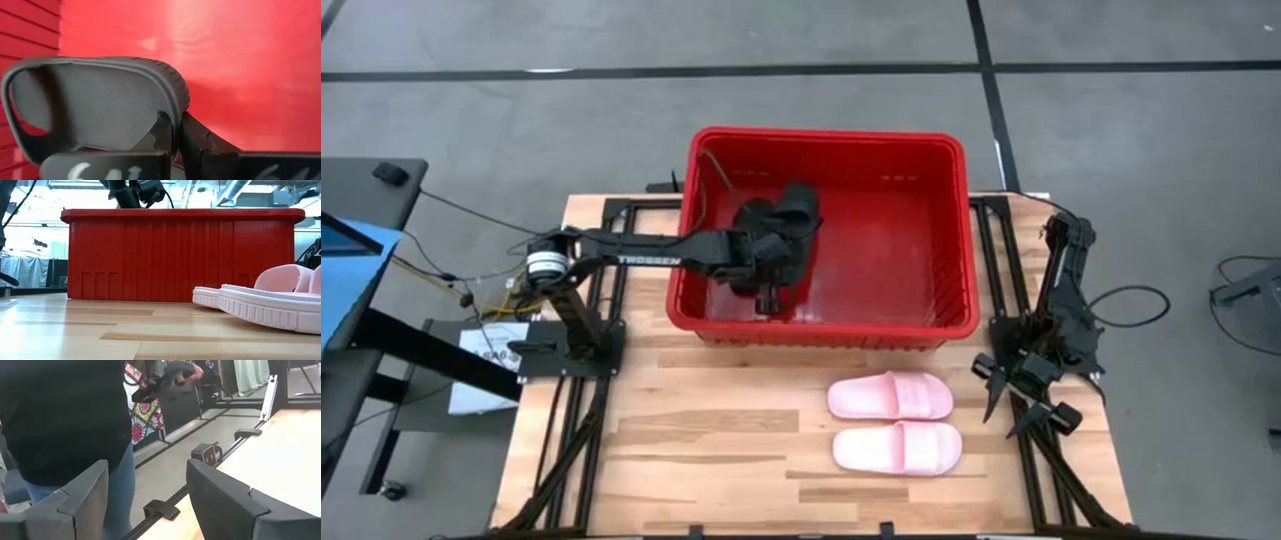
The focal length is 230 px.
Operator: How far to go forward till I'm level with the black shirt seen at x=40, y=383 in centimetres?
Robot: 37.0 cm
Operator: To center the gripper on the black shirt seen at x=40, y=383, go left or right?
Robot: left
